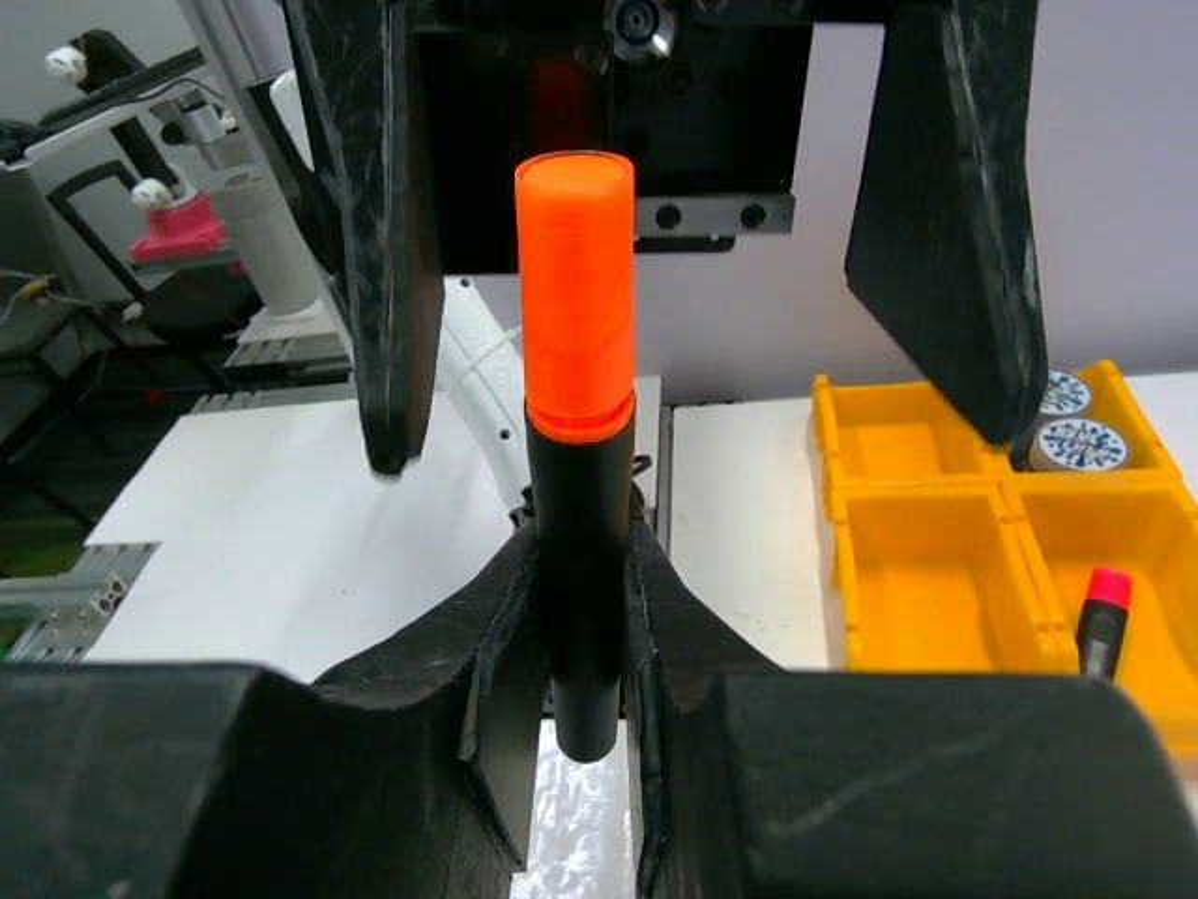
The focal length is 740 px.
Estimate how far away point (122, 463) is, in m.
2.218
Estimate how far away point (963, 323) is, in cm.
11.5
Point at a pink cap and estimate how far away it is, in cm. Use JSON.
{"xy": [1109, 581], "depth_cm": 52.4}
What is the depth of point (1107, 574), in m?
0.529
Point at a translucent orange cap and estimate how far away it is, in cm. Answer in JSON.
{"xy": [575, 197], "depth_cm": 8.9}
